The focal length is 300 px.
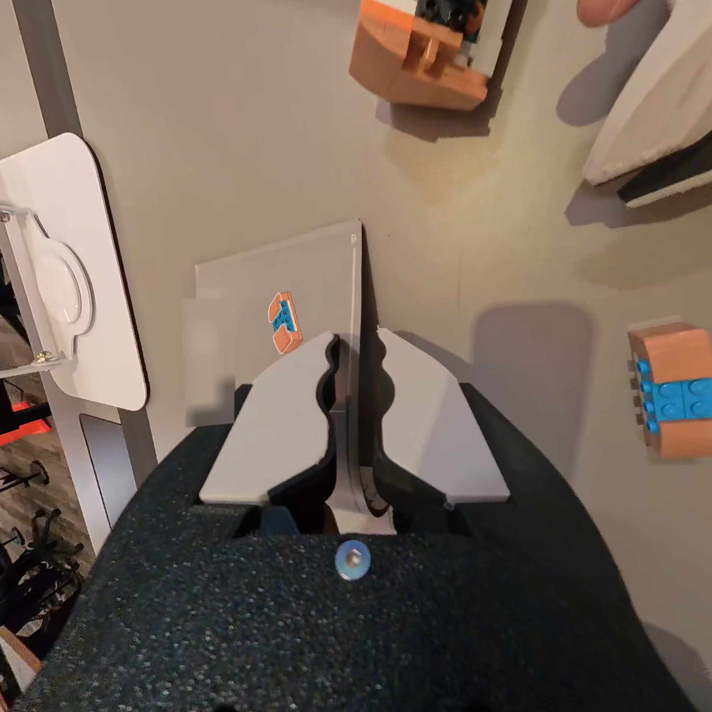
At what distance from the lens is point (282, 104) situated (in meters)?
0.157

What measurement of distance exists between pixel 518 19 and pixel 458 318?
4.50 inches

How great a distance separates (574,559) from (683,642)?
6.94 inches

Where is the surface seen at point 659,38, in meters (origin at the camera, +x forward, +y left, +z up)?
(0.065, -0.066, 0.069)

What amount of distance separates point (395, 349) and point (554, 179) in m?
0.095

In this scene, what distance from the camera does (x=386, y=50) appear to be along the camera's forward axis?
9.3cm

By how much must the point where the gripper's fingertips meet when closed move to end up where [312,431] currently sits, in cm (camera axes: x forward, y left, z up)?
(-6.6, 1.1, -2.9)

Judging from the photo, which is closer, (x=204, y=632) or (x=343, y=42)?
(x=204, y=632)

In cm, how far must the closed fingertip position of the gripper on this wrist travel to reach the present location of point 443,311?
4.7

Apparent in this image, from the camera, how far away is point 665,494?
0.130 m

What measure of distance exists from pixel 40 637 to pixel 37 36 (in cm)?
285.9

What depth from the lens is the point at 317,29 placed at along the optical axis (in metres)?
0.141

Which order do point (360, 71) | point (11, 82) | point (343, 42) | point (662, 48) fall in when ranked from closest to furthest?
point (662, 48)
point (360, 71)
point (343, 42)
point (11, 82)

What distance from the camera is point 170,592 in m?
0.046

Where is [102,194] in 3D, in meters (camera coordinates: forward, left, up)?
(0.226, 0.192, 0.123)

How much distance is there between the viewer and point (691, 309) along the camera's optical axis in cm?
11.3

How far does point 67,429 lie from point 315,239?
0.409m

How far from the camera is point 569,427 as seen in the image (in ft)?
0.456

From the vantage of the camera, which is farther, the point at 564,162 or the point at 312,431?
the point at 564,162

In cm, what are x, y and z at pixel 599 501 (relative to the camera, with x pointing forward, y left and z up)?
(14.2, -11.5, -6.9)

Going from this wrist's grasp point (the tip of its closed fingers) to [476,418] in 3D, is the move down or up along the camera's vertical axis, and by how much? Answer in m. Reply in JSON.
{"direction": "down", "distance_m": 0.026}

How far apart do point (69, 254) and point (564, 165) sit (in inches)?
13.90

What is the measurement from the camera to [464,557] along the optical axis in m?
0.050

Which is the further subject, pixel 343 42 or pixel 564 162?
pixel 343 42

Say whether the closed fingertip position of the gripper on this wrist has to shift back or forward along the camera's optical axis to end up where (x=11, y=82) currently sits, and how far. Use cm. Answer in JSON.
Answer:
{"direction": "forward", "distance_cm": 9.6}

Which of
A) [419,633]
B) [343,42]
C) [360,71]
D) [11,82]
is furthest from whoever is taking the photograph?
[11,82]

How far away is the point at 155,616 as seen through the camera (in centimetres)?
4.4
